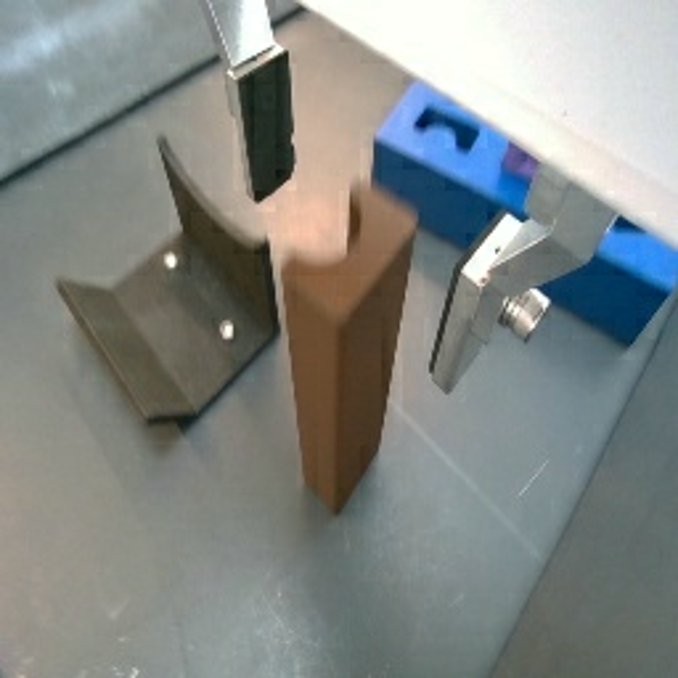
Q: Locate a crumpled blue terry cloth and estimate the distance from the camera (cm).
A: No crumpled blue terry cloth in view, so I can't say.
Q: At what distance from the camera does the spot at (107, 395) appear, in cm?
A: The spot at (107, 395) sits 29.4 cm from the camera.
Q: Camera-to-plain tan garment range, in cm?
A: I can't tell, because I don't see any plain tan garment.
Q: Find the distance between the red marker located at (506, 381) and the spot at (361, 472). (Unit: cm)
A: I can't find the red marker in this picture.
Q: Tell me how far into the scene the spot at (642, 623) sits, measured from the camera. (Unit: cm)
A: Looking through the camera, the spot at (642, 623) is about 18.7 cm away.
